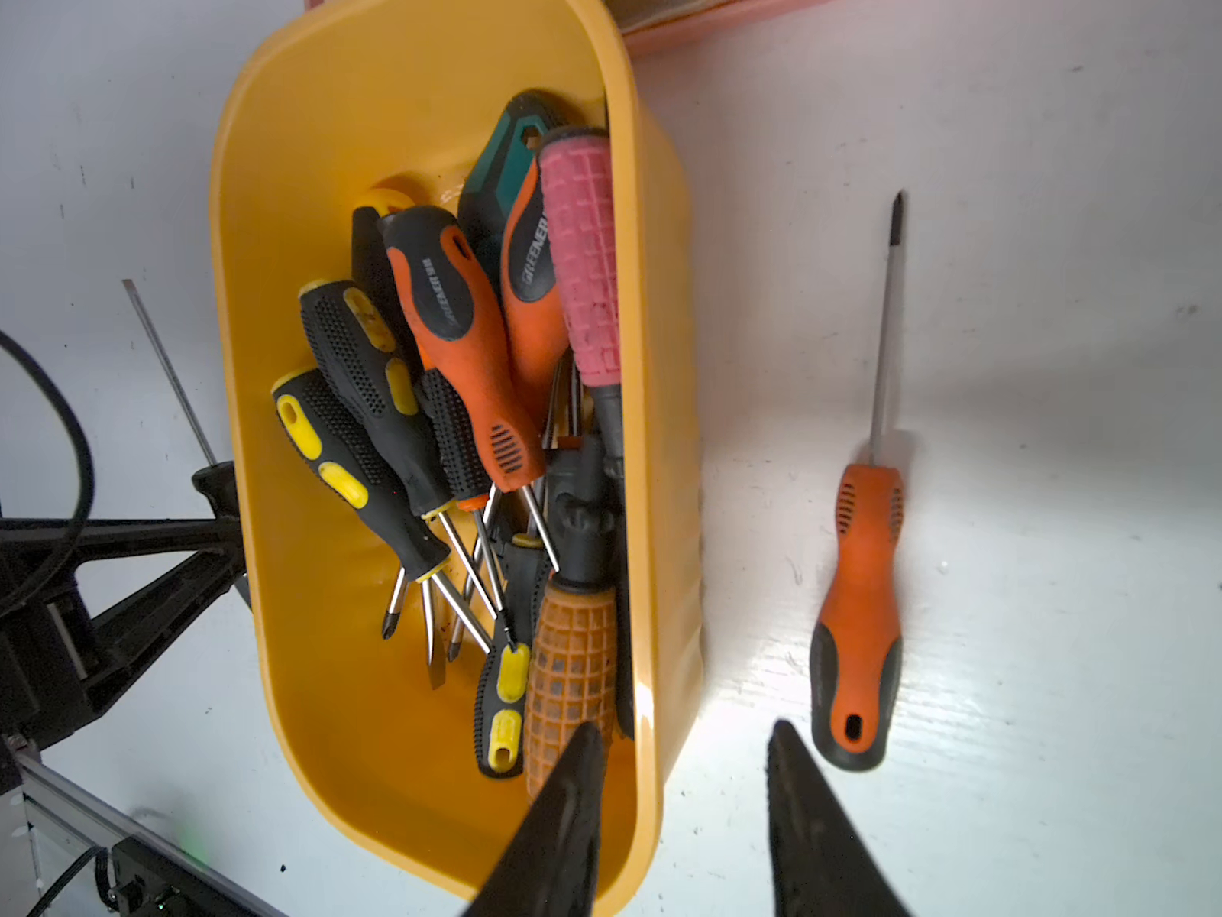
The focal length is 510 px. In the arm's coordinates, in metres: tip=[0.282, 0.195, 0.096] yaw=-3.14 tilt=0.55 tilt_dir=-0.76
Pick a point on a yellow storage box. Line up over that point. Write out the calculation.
Yellow storage box: at (372, 97)
Going straight down, the gripper lands at: (782, 592)
Offset right in the image ≈ -0.138 m
Offset up in the image ≈ 0.156 m
Image right, in the arm's axes = (cos(yaw), sin(yaw)) = (cos(-3.14), sin(-3.14)) = (-1.000, -0.002)
Image up, in the arm's axes = (-sin(yaw), cos(yaw)) = (0.002, -1.000)
Move = offset right × image right + offset up × image up = -0.138 × (-1.000, -0.002) + 0.156 × (0.002, -1.000) = (0.138, -0.156) m
Target = tip + move = (0.282, 0.195) + (0.138, -0.156) = (0.420, 0.039) m
Length of the move = √(0.138² + (-0.156)²) = 0.208 m
Already lined up (within 0.02 m)? 0.208 ≥ 0.02, so no
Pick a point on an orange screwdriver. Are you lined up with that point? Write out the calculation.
Orange screwdriver: at (855, 635)
Going straight down, the gripper lands at: (782, 592)
Offset right in the image ≈ 0.025 m
Offset up in the image ≈ 0.000 m
Image right, in the arm's axes = (cos(yaw), sin(yaw)) = (cos(-3.14), sin(-3.14)) = (-1.000, -0.002)
Image up, in the arm's axes = (-sin(yaw), cos(yaw)) = (0.002, -1.000)
Move = offset right × image right + offset up × image up = 0.025 × (-1.000, -0.002) + 0.000 × (0.002, -1.000) = (-0.025, 0.000) m
Target = tip + move = (0.282, 0.195) + (-0.025, 0.000) = (0.257, 0.195) m
Length of the move = √((-0.025)² + 0.000²) = 0.025 m
Lined up (within 0.02 m)? 0.025 ≥ 0.02, so no
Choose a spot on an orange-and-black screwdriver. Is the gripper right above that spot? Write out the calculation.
Orange-and-black screwdriver: at (448, 300)
Going straight down, the gripper lands at: (782, 592)
Offset right in the image ≈ -0.088 m
Offset up in the image ≈ 0.086 m
Image right, in the arm's axes = (cos(yaw), sin(yaw)) = (cos(-3.14), sin(-3.14)) = (-1.000, -0.002)
Image up, in the arm's axes = (-sin(yaw), cos(yaw)) = (0.002, -1.000)
Move = offset right × image right + offset up × image up = -0.088 × (-1.000, -0.002) + 0.086 × (0.002, -1.000) = (0.088, -0.086) m
Target = tip + move = (0.282, 0.195) + (0.088, -0.086) = (0.370, 0.109) m
Length of the move = √(0.088² + (-0.086)²) = 0.123 m
Lined up (within 0.02 m)? 0.123 ≥ 0.02, so no
